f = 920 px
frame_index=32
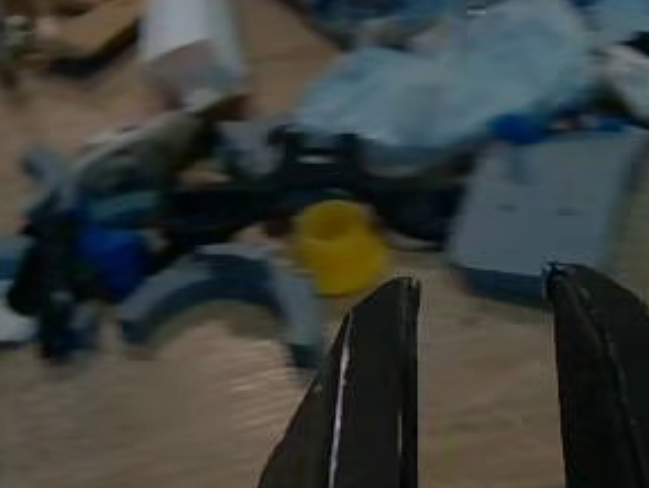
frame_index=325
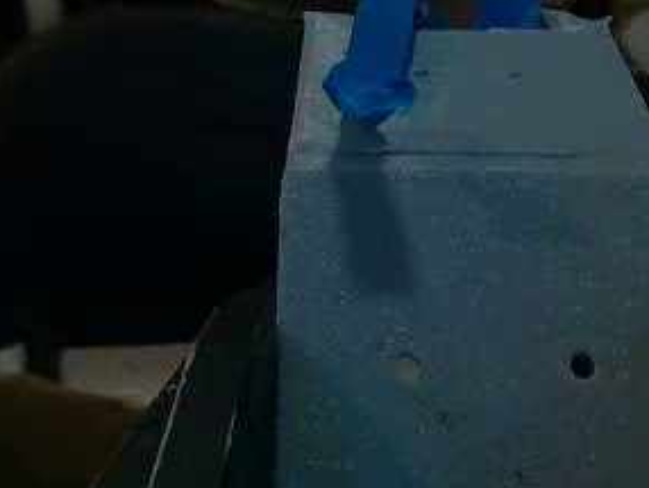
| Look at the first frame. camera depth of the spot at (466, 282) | 29.9 centimeters. |
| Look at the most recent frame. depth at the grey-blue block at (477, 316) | 9.3 centimeters. |
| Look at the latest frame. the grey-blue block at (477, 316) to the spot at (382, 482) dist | 1.8 centimeters. |
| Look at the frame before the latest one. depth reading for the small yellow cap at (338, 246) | 30.0 centimeters. |
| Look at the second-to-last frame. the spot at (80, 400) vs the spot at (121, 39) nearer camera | The spot at (80, 400). |
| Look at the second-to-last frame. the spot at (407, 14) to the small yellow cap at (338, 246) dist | 12.4 centimeters. |
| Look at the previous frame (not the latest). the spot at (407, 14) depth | 37.5 centimeters. |
